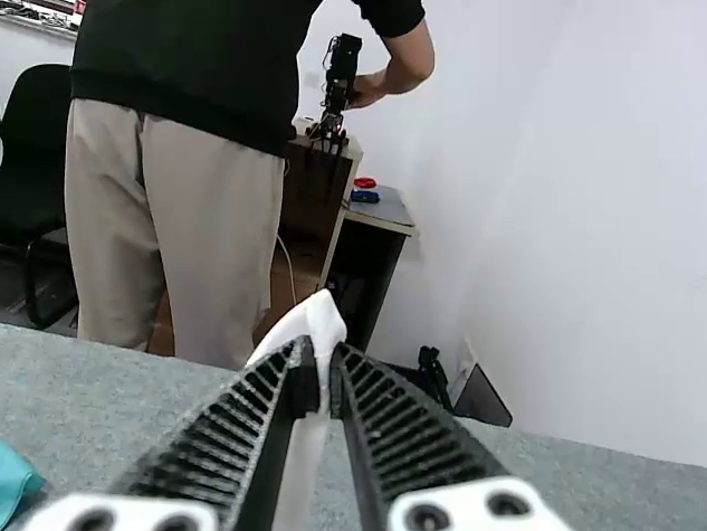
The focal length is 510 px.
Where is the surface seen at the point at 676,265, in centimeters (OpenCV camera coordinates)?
(57.1, 0.0, 91.8)

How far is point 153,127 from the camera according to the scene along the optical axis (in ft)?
2.247

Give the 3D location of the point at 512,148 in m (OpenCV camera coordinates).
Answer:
(0.495, -0.366, 1.599)

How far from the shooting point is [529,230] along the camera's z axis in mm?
1395

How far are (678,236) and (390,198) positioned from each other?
0.795m

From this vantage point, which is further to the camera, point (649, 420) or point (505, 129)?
point (505, 129)

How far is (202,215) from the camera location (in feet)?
2.407

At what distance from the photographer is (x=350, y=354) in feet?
0.415

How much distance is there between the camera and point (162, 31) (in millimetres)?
641

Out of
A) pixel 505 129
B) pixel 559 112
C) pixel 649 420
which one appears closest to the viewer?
pixel 649 420

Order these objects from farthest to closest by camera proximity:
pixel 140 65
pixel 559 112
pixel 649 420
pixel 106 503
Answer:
pixel 559 112 → pixel 649 420 → pixel 140 65 → pixel 106 503

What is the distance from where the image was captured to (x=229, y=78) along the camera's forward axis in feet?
2.187

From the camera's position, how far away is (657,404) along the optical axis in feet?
2.925

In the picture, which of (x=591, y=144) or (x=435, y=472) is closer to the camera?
(x=435, y=472)

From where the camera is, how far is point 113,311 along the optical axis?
846mm

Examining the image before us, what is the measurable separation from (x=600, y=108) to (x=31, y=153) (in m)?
1.734

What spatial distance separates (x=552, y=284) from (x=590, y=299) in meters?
0.142

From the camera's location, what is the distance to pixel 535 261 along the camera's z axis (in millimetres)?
1333

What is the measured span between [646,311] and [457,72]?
91.7 cm

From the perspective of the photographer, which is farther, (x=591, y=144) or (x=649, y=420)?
(x=591, y=144)

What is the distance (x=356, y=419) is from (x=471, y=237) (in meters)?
1.641

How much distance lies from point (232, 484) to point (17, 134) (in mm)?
1913

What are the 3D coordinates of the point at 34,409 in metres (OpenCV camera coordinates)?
(-0.339, 0.153, 0.533)
